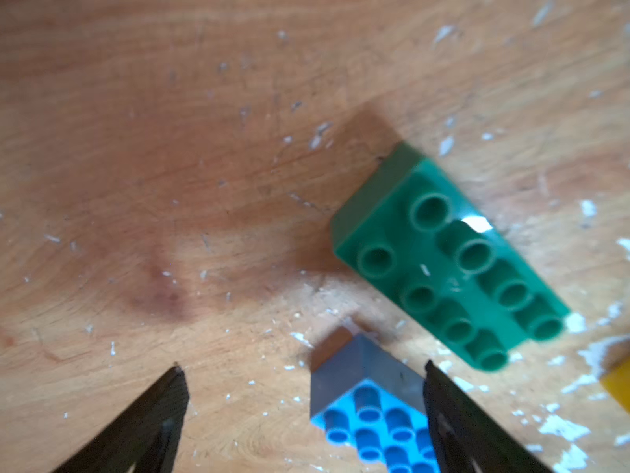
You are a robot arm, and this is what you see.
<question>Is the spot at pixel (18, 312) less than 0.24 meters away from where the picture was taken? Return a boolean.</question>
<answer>True</answer>
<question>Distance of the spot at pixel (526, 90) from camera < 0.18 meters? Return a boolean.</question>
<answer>True</answer>
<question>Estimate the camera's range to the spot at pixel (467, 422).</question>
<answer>Roughly 0.076 meters</answer>
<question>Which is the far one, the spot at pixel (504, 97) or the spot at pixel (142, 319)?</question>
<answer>The spot at pixel (142, 319)</answer>
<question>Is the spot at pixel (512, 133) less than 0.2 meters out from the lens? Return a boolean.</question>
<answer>True</answer>
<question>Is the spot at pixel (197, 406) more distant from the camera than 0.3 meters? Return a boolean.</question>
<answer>False</answer>
